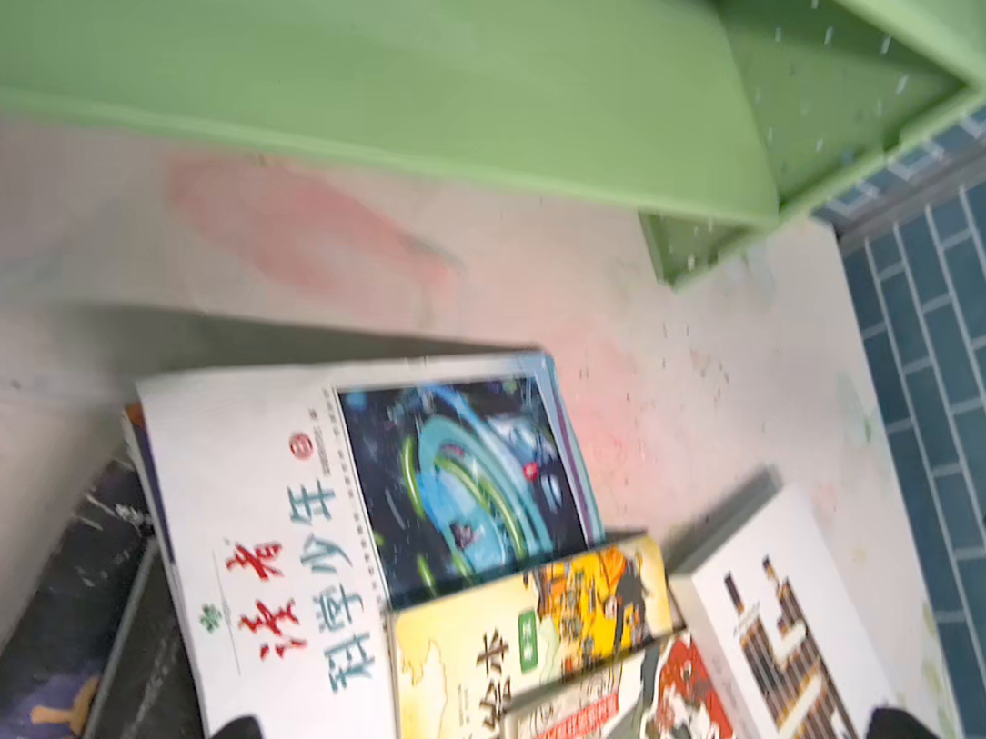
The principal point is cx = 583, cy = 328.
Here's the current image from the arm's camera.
where's the large white book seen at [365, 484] relative to the fingertips? xyz in centimetres, axes x right, y down, z forward
Answer: (-10.0, 0.1, 20.8)
